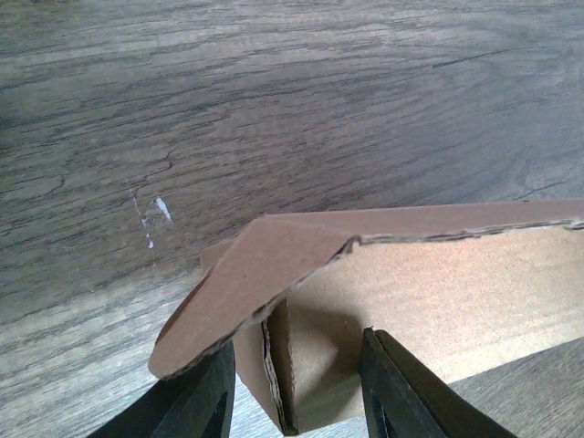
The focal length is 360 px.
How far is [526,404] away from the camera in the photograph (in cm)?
25.0

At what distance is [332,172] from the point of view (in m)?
0.200

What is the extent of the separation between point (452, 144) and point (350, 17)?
102mm

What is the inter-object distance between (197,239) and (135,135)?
56mm

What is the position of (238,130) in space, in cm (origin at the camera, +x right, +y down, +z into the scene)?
(-2.9, -4.7, 18.1)

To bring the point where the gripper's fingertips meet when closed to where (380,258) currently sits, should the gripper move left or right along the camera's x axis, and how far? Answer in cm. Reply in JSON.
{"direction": "right", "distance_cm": 2.2}

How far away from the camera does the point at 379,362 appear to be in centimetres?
7.5

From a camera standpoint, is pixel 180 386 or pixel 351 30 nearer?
pixel 180 386

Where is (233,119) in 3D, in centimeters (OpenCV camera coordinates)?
(-3.2, -5.2, 18.1)

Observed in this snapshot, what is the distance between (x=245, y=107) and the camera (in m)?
0.183

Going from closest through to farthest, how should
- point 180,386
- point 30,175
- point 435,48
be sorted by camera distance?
point 180,386
point 30,175
point 435,48

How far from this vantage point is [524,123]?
261mm

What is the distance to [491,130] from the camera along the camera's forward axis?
0.814ft

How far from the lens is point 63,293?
150mm

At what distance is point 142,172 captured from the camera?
164mm

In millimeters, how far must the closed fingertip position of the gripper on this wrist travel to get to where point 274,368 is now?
8

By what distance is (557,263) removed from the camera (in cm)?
12.5

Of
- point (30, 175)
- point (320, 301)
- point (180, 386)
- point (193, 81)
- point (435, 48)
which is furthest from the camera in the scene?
point (435, 48)

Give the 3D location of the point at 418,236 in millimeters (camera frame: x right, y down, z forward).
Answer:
(35, 4, 101)

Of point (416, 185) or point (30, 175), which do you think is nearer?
point (30, 175)

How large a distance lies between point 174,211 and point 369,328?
0.369ft

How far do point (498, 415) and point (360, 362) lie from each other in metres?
0.210

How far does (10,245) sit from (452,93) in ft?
0.843

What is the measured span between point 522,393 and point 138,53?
1.043 feet

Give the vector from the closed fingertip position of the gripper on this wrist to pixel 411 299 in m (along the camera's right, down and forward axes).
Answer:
(0.032, -0.013, 0.006)

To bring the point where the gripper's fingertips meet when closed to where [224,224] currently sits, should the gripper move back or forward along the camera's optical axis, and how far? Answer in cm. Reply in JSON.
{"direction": "forward", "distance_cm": 8.1}
